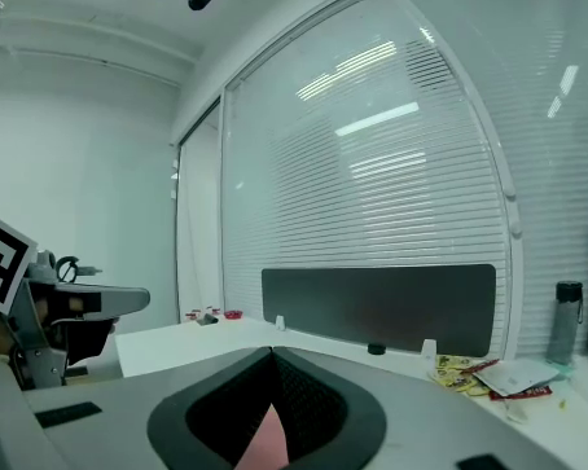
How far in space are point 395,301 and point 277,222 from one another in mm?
562

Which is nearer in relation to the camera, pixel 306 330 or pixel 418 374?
pixel 418 374

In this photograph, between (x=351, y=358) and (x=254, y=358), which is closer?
(x=254, y=358)

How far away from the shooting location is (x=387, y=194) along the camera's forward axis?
59.3 centimetres

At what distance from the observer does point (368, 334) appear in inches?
21.50

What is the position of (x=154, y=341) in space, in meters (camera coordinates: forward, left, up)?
(0.566, 0.520, -0.394)

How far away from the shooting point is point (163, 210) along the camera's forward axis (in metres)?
1.74

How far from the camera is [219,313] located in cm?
106.5

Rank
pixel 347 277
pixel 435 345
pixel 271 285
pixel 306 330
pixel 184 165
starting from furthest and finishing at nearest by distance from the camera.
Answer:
1. pixel 184 165
2. pixel 271 285
3. pixel 306 330
4. pixel 347 277
5. pixel 435 345

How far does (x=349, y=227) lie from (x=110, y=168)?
2.08 metres

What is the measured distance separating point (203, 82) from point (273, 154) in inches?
60.49

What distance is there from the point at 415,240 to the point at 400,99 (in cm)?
48.2

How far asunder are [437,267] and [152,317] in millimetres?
2121

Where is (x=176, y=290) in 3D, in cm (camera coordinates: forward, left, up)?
(172.3, 118.1, -55.1)

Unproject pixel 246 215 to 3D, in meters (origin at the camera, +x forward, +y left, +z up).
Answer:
(1.010, 0.247, 0.104)

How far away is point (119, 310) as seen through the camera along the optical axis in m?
0.14

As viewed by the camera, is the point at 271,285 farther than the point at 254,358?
Yes

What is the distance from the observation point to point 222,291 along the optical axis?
1.08 m

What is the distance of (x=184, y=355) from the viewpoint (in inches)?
19.32

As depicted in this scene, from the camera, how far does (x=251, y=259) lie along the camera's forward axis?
95.0 centimetres

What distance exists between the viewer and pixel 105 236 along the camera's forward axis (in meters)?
1.27

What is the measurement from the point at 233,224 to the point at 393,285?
0.86 m

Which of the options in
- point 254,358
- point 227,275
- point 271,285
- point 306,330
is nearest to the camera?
point 254,358
